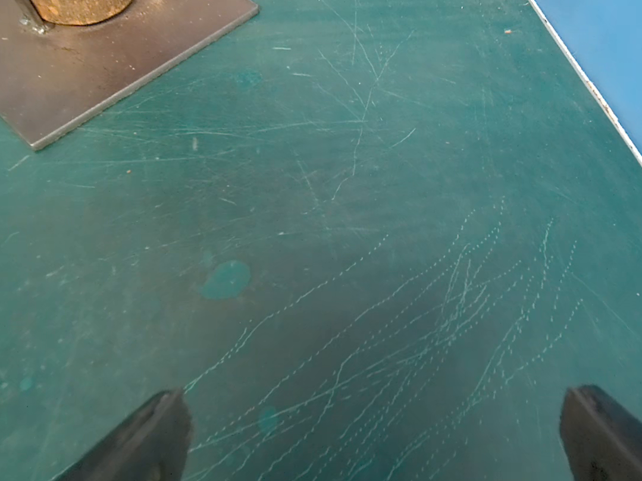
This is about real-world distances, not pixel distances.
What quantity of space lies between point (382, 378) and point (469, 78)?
0.192 m

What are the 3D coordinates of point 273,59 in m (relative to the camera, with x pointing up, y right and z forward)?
(0.108, -0.029, 0.249)

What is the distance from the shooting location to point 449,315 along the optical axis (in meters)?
0.181

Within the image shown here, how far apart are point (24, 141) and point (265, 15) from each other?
156 mm

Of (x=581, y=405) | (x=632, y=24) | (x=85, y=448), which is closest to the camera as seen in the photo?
(x=581, y=405)

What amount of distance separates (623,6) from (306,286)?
0.324 m

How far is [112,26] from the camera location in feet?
0.809

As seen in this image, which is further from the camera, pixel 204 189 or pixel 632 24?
pixel 632 24

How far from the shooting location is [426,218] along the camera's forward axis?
203 millimetres

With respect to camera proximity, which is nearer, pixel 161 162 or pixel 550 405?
pixel 550 405

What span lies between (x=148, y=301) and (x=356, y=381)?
91mm

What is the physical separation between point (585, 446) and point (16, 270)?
0.683 ft

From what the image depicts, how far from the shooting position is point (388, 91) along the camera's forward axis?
243mm

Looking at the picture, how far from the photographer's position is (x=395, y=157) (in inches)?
8.65

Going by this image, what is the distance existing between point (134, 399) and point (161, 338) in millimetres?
22

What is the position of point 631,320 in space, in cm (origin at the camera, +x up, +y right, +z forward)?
(-3.7, 15.2, 18.3)

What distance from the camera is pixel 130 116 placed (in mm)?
221

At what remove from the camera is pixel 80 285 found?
0.181 m

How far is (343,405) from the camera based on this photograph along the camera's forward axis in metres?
0.163

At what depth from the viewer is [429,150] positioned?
0.735 ft

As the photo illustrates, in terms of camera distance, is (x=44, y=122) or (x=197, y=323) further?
(x=44, y=122)

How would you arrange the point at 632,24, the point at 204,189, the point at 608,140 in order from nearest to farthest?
1. the point at 204,189
2. the point at 608,140
3. the point at 632,24

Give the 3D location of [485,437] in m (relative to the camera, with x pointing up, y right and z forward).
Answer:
(-0.072, 0.066, 0.160)
